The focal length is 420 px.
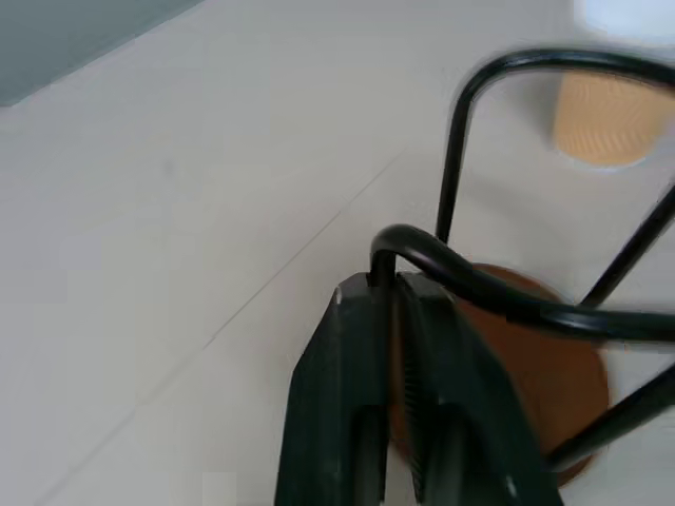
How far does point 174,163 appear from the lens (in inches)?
13.19

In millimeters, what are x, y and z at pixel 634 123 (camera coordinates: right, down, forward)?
(165, -73, 228)

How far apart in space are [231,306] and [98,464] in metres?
0.101

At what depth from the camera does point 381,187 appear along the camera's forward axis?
277 millimetres

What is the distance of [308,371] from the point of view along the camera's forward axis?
0.068 meters

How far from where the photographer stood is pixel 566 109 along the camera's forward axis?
0.765 feet

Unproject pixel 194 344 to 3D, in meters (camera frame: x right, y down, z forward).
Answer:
(-0.081, 0.051, 0.234)

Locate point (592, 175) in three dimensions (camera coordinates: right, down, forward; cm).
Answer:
(15.8, -4.9, 25.5)

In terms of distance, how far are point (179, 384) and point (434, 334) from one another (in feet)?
0.628

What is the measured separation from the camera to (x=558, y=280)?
0.676ft

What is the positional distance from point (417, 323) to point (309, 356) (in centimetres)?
1.9

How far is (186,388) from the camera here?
21.8 centimetres

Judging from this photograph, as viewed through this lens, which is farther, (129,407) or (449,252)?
(129,407)

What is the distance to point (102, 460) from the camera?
203mm

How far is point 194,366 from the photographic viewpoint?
0.225m

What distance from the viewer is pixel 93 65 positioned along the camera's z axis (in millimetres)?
488

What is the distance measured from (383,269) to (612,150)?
0.752 ft

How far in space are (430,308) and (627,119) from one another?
22.5 centimetres
